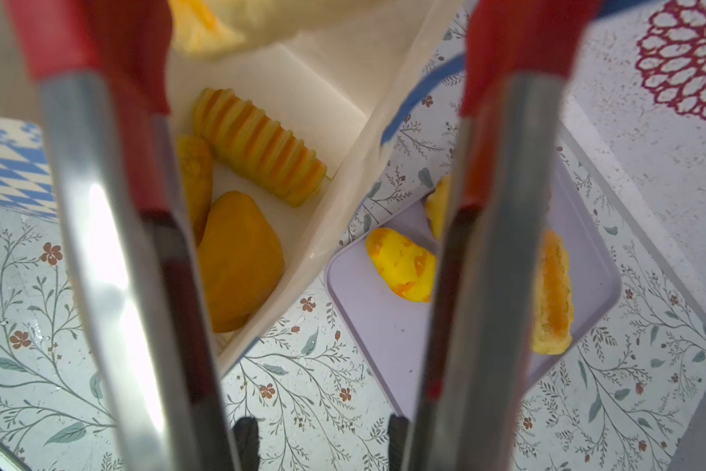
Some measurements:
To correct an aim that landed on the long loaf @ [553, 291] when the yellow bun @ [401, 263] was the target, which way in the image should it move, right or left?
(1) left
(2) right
1

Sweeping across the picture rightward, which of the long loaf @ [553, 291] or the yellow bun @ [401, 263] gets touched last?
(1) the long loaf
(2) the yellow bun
1

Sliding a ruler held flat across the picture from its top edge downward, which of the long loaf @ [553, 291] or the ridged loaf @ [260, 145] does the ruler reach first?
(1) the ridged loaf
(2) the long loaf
1

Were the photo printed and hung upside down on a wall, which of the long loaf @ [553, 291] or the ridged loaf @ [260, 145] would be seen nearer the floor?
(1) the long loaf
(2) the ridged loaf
2

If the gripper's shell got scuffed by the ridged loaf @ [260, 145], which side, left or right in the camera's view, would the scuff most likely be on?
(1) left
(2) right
1

